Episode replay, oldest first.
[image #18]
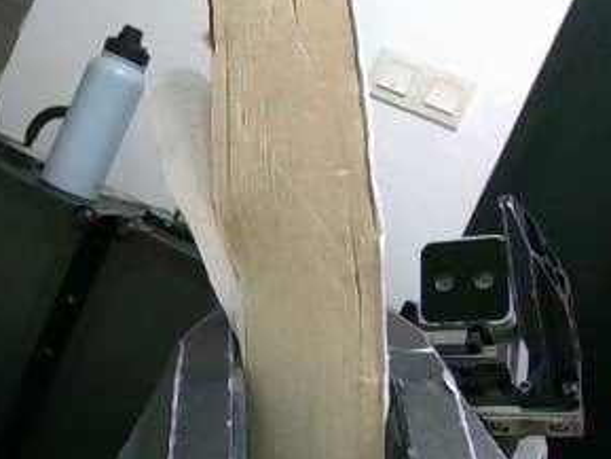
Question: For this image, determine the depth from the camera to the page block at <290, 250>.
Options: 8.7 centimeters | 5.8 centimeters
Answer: 8.7 centimeters

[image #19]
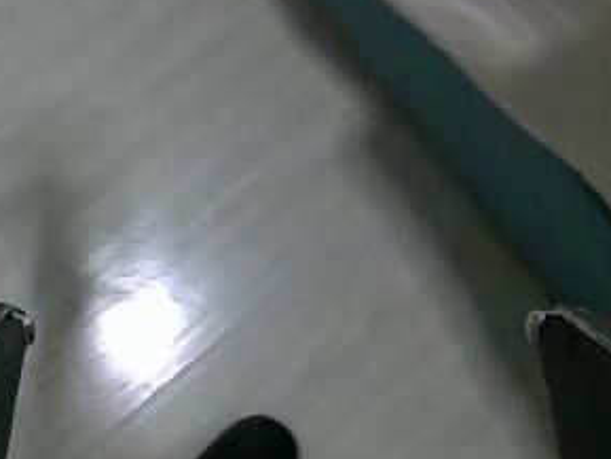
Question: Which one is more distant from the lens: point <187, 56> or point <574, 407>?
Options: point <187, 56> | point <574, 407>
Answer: point <187, 56>

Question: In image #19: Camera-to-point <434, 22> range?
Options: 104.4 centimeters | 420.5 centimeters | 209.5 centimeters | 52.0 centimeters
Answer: 52.0 centimeters

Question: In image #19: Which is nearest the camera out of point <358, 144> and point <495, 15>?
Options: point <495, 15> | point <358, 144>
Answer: point <495, 15>

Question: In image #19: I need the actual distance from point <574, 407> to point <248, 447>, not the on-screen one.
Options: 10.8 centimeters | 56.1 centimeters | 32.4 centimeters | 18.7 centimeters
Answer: 56.1 centimeters

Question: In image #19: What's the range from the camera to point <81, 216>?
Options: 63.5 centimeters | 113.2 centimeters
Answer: 63.5 centimeters

